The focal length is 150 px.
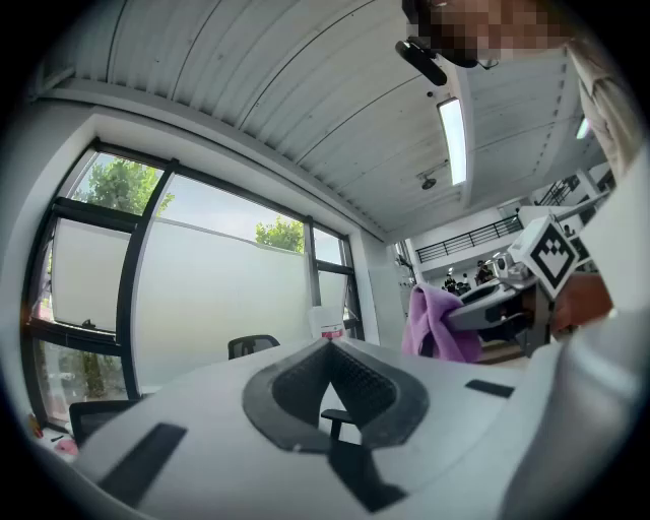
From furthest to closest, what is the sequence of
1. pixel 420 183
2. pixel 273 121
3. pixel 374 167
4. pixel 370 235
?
pixel 370 235 → pixel 420 183 → pixel 374 167 → pixel 273 121

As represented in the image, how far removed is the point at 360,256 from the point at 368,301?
75.7 centimetres

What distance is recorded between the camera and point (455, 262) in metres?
5.142

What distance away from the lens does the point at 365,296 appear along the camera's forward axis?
2375 mm

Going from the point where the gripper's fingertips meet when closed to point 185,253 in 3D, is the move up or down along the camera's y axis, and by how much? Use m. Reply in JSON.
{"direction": "up", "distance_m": 0.106}

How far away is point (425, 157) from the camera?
5.290 feet

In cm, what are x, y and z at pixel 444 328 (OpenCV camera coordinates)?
(15.0, 8.8, 15.9)

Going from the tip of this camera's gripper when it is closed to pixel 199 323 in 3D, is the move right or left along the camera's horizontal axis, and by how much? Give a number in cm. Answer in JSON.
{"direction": "left", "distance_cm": 97.9}

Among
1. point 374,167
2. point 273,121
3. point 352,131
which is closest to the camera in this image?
point 273,121

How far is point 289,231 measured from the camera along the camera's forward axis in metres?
1.942

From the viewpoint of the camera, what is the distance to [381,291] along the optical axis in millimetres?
2226

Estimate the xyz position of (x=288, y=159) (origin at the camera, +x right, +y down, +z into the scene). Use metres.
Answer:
(-0.445, -1.163, 1.567)

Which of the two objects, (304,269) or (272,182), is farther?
(304,269)

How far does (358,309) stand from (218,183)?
2.541 metres

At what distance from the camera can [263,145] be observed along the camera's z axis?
4.309ft

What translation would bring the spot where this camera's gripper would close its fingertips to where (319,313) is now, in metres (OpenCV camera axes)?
(-0.071, 0.372, 1.070)

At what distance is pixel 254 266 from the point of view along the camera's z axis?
1413mm

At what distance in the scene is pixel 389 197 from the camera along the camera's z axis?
2387mm

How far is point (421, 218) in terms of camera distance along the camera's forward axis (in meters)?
2.983

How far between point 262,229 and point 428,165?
2.359 meters

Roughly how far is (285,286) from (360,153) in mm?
1775

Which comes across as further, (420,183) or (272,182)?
(420,183)

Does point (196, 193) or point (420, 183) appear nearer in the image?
point (196, 193)

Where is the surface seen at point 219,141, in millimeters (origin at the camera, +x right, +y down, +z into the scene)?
(-974, -1076, 1013)

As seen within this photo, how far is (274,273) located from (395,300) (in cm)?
167.3

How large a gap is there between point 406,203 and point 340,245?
146.8cm

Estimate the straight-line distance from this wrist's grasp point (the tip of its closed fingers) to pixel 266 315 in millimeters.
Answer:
1457
